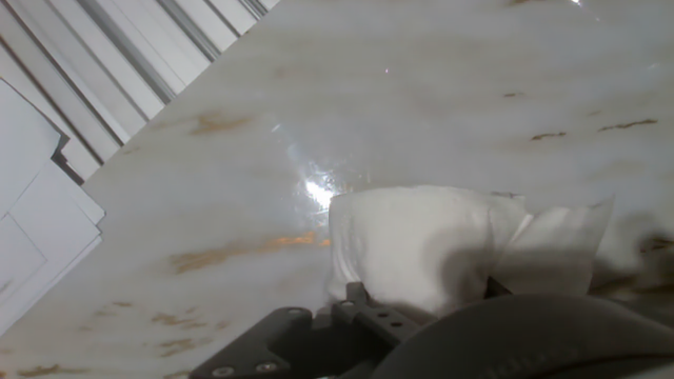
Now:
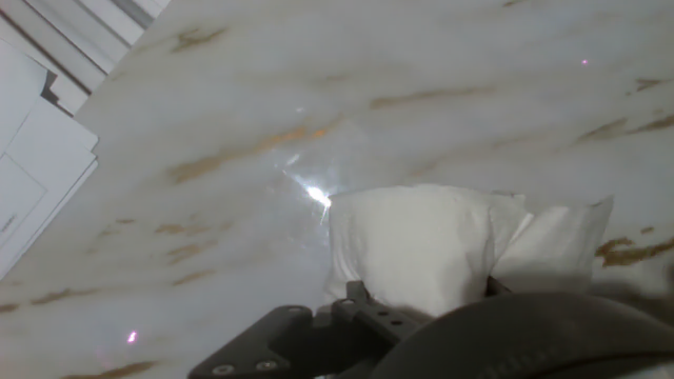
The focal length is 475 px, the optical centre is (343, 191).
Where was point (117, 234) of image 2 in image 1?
[113, 315]
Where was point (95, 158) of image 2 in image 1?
[99, 233]
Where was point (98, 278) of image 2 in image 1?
[89, 357]
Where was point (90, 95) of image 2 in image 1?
[101, 165]
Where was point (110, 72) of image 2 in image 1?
[125, 144]
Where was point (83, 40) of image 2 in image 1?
[101, 107]
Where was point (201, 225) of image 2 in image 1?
[198, 319]
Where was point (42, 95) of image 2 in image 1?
[52, 158]
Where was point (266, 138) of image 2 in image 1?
[275, 239]
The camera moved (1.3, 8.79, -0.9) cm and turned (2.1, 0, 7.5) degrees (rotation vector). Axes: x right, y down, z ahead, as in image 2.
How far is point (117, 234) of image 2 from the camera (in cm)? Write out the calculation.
Match in image 1: (113, 315)
Lens distortion: small
Corrected for the turn = (113, 315) rotated by (-2.1, 0, -7.5) degrees = (130, 363)
Disparity in y = 363 - 234 = 129 px
Pixels from centre = 363 - 191 = 172 px
Depth = (focal length * move down - pixels from centre * move ahead) / disparity = (475 * 8.79 - 172 * (-0.9)) / 129 = (4175.25 - (-154.8)) / 129 = 4330.05 / 129 = 33.6 cm
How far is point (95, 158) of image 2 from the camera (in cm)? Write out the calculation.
Match in image 1: (99, 233)
Lens distortion: small
Corrected for the turn = (99, 233) rotated by (-2.1, 0, -7.5) degrees = (106, 282)
Disparity in y = 282 - 158 = 124 px
Pixels from centre = 282 - 191 = 91 px
Depth = (focal length * move down - pixels from centre * move ahead) / disparity = (475 * 8.79 - 91 * (-0.9)) / 124 = (4175.25 - (-81.9)) / 124 = 4257.15 / 124 = 34.3 cm
